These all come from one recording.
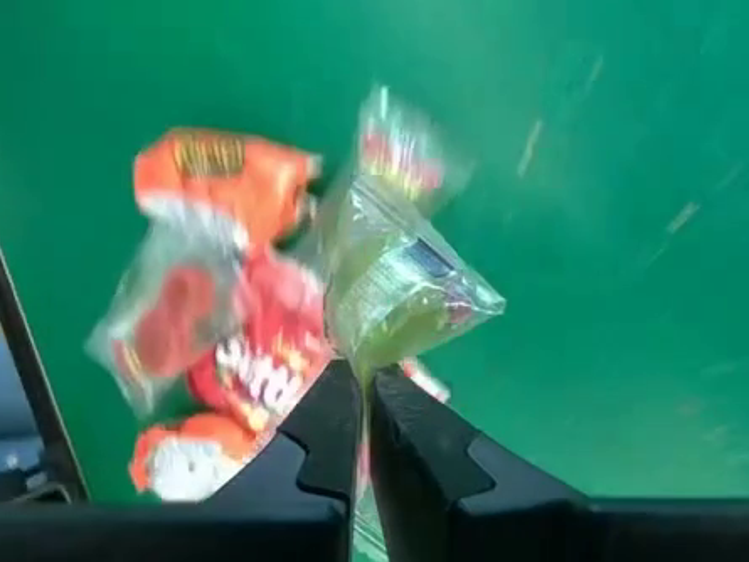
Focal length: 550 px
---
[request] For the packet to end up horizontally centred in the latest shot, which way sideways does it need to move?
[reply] Right.
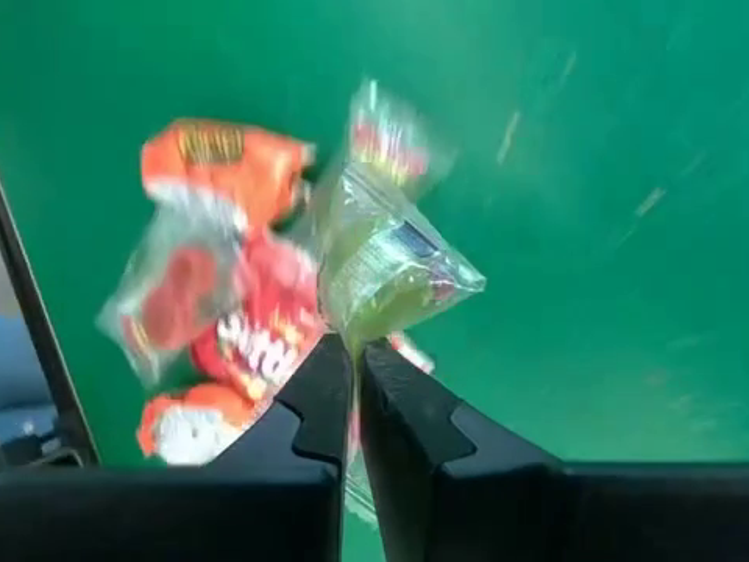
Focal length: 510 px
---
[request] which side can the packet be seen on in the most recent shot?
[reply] Left.
